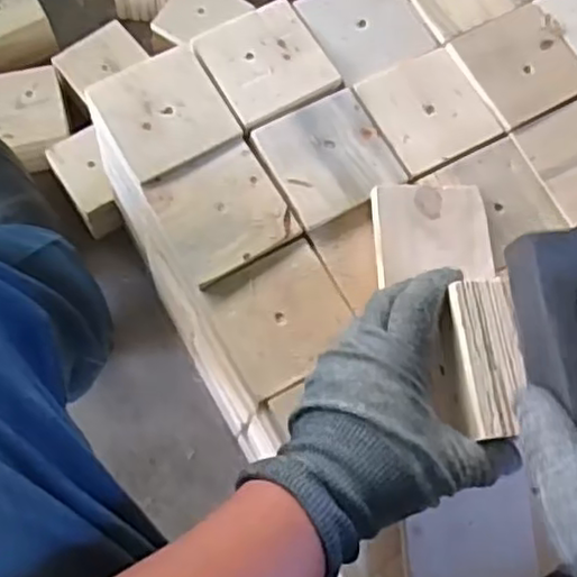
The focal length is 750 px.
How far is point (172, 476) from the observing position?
80.9 centimetres

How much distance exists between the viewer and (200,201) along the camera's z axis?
0.554 m

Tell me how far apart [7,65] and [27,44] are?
37mm

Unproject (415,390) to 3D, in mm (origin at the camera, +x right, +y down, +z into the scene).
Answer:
(70, 56, 419)

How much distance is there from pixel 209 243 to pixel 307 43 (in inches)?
7.61

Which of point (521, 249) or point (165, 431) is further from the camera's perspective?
point (165, 431)

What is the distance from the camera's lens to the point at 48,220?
0.721 m

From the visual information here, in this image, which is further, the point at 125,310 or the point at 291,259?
the point at 125,310

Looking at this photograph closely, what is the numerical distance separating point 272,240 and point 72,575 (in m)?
0.280

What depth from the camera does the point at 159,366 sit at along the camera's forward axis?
0.806 meters

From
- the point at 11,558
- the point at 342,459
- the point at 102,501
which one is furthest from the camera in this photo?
the point at 342,459

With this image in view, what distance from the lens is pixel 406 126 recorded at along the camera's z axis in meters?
0.592

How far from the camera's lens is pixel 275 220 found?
0.556m

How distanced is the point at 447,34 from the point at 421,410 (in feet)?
1.159

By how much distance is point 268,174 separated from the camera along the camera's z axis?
56.8 centimetres

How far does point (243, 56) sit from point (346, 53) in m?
0.086

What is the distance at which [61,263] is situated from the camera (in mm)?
640

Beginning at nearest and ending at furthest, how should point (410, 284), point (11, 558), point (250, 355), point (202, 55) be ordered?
point (11, 558) → point (410, 284) → point (250, 355) → point (202, 55)

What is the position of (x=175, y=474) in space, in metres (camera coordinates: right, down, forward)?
(-0.121, 0.198, 0.809)

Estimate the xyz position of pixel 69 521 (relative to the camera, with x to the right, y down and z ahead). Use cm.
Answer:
(-10.0, 10.6, 34.3)

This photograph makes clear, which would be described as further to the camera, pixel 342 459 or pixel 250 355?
pixel 250 355

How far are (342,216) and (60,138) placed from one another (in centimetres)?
41.6

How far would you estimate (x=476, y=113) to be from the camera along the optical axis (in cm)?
60.3
